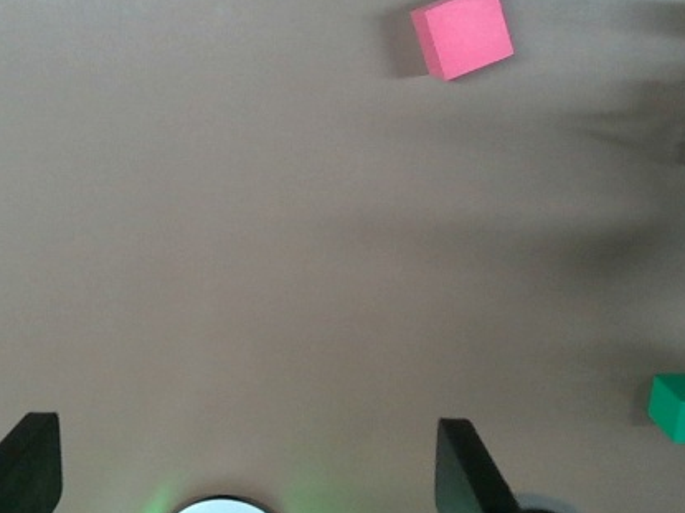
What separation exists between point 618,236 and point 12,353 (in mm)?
628

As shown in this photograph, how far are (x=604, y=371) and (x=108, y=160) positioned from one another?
0.556 m

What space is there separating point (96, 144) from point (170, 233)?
0.110 metres

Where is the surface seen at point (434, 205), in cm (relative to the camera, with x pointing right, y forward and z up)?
(8.8, 62.8, 5.1)

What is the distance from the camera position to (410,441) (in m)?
0.723

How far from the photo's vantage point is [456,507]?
13.9 cm

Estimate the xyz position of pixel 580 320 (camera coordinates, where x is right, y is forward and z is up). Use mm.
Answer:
(243, 687, -65)

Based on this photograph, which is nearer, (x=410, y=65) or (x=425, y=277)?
(x=410, y=65)

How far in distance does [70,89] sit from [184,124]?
108 millimetres

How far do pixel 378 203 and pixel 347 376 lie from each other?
192mm

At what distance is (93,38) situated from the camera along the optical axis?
1.782 ft

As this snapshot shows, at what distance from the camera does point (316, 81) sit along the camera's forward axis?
0.575m

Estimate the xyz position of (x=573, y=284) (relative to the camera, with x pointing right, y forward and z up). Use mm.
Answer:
(232, 672, -27)

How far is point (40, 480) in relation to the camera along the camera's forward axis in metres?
0.138

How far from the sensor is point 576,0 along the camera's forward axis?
0.570m

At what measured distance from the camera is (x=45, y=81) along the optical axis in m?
0.553

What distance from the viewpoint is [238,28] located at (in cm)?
55.2

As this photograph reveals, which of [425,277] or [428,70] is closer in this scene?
[428,70]

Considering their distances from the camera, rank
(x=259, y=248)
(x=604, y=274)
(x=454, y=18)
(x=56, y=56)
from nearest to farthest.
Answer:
1. (x=454, y=18)
2. (x=56, y=56)
3. (x=259, y=248)
4. (x=604, y=274)

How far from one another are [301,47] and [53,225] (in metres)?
0.294

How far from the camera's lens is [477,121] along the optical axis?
601mm

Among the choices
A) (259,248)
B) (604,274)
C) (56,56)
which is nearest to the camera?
(56,56)
